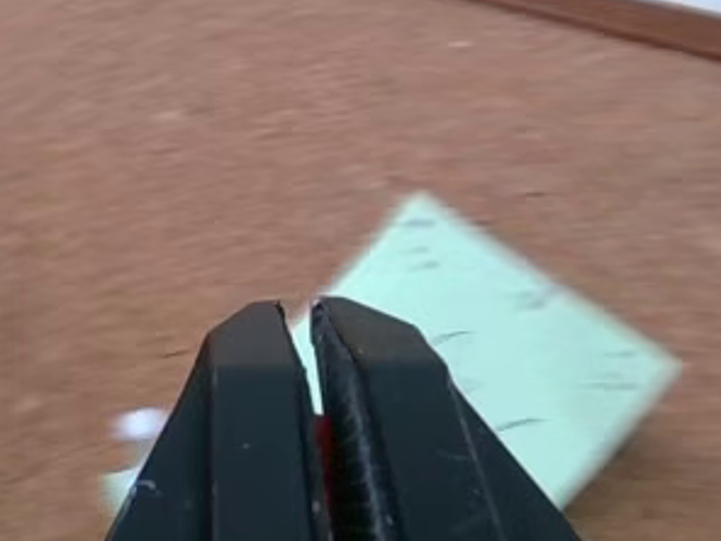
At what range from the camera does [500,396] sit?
13.5 centimetres

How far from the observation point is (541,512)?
0.238ft

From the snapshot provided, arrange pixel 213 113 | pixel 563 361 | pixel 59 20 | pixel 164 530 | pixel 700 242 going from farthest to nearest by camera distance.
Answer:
1. pixel 59 20
2. pixel 213 113
3. pixel 700 242
4. pixel 563 361
5. pixel 164 530

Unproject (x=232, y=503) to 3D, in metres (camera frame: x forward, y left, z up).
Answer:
(0.066, 0.009, -0.016)

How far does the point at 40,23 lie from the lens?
0.839 ft

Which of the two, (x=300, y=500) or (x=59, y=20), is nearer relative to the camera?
(x=300, y=500)

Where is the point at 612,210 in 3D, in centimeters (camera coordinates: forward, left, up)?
(19.8, -4.8, 1.2)

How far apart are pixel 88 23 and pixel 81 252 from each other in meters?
0.10

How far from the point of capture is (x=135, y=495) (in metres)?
0.07

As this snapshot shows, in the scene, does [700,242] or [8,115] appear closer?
[700,242]

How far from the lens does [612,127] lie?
218 mm

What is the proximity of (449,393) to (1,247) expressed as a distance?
5.37 inches

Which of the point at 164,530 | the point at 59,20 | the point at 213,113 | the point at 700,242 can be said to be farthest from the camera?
the point at 59,20

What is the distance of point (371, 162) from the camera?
0.21 meters

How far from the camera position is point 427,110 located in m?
0.22

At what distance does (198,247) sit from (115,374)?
0.113 feet

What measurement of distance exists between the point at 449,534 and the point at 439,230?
0.09 m

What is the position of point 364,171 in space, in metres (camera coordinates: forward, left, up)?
(0.207, 0.000, 0.021)

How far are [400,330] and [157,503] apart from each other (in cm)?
2.9

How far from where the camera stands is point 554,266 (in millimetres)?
187

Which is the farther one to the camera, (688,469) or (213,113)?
(213,113)

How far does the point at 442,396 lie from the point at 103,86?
6.99 inches

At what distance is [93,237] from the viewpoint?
0.627 ft
